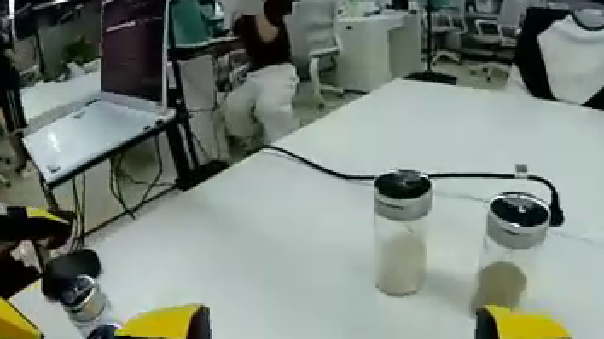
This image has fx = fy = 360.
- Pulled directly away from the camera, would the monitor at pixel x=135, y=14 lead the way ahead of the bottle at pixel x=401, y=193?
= yes
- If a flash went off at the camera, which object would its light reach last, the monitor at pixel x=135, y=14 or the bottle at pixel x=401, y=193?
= the monitor
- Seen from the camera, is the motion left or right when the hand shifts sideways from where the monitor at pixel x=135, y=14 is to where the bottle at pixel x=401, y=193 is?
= right
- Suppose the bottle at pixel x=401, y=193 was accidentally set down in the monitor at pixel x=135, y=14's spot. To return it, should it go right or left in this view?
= right
